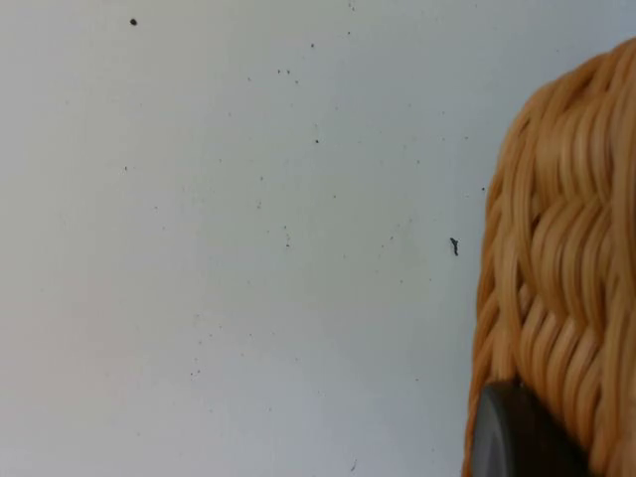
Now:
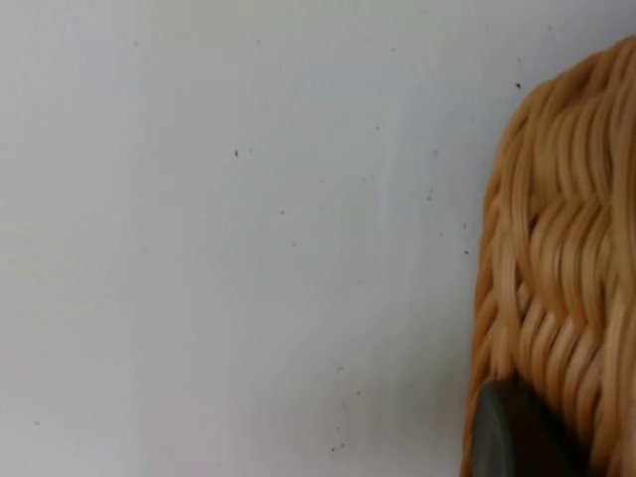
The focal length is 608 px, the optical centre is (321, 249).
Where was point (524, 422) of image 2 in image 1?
on the gripper
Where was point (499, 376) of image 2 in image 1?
on the gripper
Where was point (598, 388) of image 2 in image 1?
on the gripper
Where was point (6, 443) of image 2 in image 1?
out of view
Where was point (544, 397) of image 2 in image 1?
on the gripper
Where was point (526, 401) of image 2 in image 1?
on the gripper
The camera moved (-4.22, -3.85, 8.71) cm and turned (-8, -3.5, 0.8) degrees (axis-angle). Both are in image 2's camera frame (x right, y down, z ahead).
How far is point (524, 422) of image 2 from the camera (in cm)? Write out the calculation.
In image 1: it moves with the camera, so can't triangulate
Estimated depth ≈ 9.4 cm
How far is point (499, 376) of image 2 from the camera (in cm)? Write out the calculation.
In image 1: it moves with the camera, so can't triangulate
Estimated depth ≈ 10.7 cm
